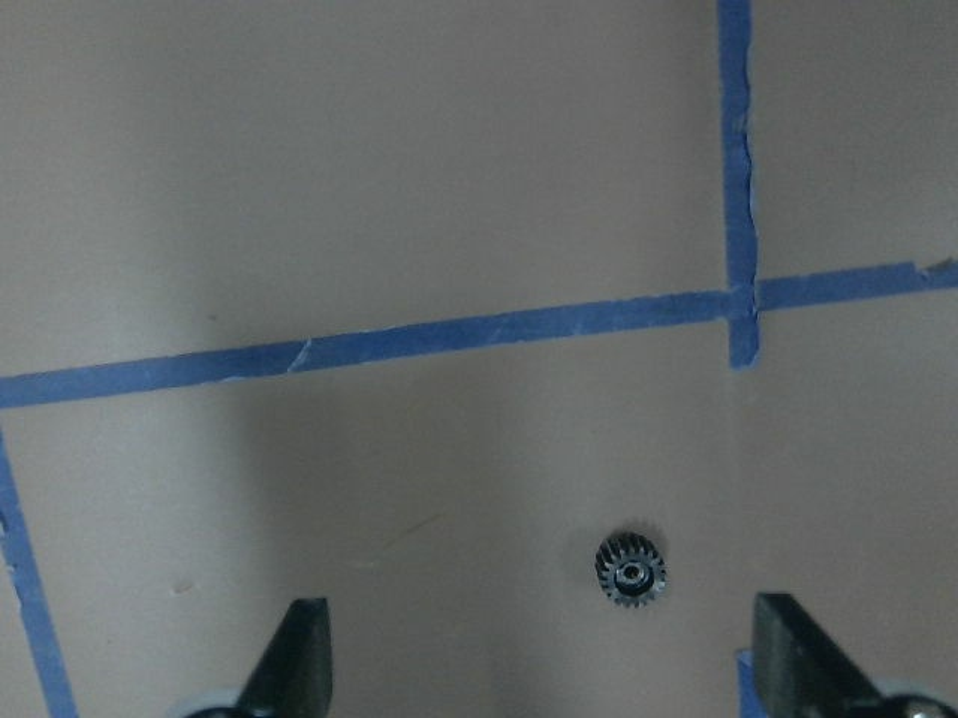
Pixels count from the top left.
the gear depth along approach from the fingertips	72 mm
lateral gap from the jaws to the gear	right: 37 mm
